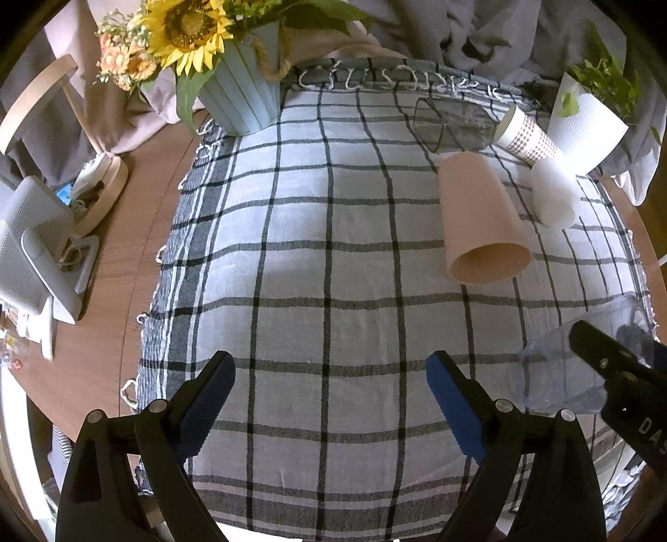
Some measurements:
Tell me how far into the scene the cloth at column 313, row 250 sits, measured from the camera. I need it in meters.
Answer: Roughly 0.229 m.
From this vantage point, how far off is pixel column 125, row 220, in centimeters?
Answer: Depth: 28.8 cm.
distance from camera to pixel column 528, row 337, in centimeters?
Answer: Roughly 18.0 cm.
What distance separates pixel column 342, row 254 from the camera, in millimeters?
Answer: I'd estimate 226 mm.
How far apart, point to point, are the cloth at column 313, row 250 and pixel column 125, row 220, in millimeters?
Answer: Approximately 308 mm.
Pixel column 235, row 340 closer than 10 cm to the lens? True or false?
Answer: false
